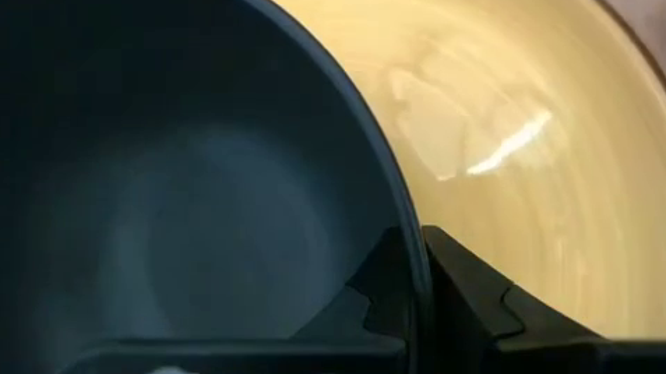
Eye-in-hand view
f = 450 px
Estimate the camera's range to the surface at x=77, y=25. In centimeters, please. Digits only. 11.5
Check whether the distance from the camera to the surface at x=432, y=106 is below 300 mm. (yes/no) Yes.
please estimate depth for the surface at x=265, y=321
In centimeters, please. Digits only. 14.1
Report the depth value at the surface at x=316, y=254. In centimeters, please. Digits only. 13.6
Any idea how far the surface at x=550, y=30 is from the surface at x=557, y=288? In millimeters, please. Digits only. 91
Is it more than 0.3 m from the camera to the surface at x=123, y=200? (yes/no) No.
